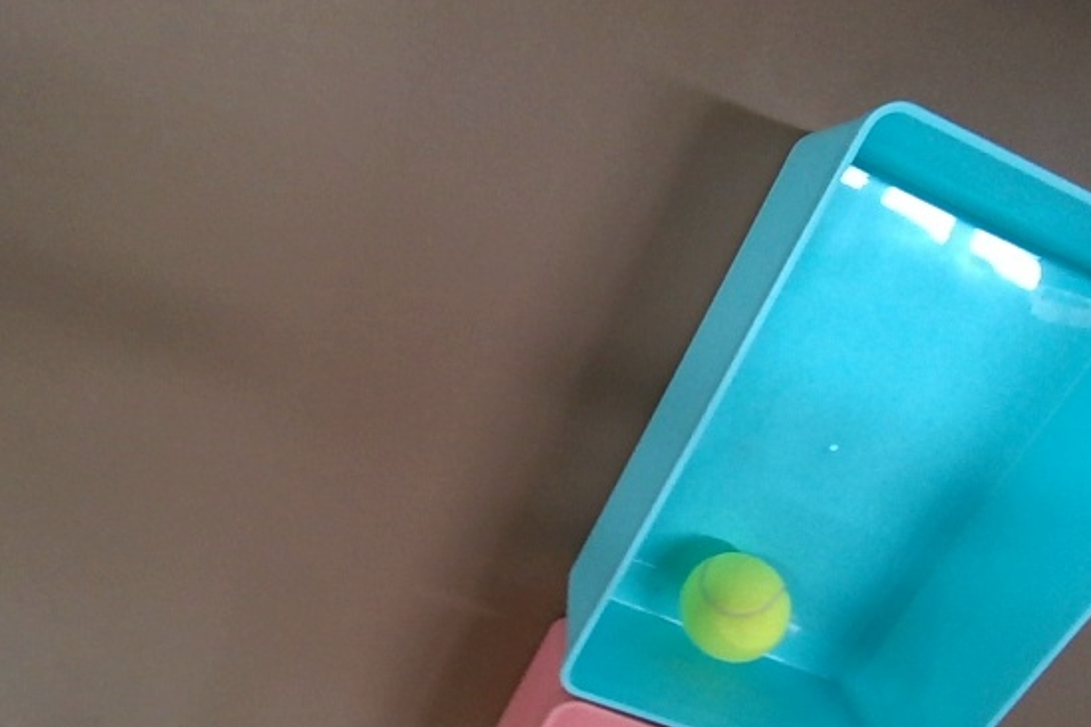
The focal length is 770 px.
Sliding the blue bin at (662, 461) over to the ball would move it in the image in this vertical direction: down.
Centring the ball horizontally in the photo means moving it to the left.
